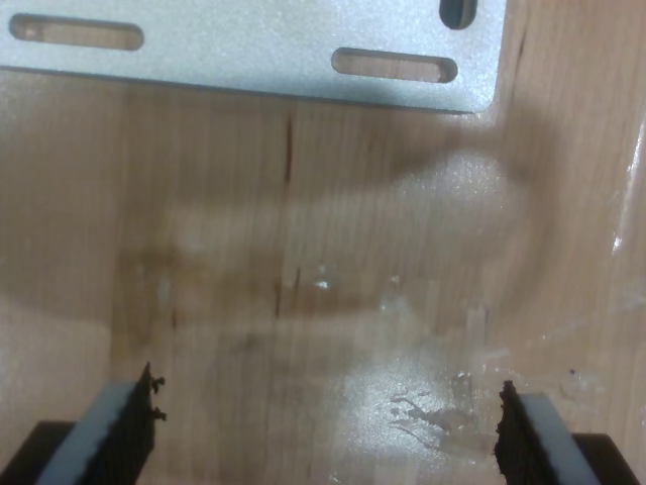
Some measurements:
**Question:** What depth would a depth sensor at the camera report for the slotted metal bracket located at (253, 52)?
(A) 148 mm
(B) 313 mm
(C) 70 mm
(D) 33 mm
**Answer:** A

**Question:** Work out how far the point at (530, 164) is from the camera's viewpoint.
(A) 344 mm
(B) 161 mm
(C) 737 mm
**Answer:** B

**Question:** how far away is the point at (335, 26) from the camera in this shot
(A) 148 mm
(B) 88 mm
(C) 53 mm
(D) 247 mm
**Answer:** A

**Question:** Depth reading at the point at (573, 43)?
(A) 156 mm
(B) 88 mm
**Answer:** A

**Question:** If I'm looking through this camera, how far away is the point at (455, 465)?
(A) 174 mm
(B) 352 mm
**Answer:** A

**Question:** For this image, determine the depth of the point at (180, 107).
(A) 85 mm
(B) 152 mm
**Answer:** B

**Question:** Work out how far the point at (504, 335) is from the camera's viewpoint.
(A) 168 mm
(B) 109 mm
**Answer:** A

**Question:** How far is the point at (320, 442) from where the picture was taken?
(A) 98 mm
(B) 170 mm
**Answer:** B

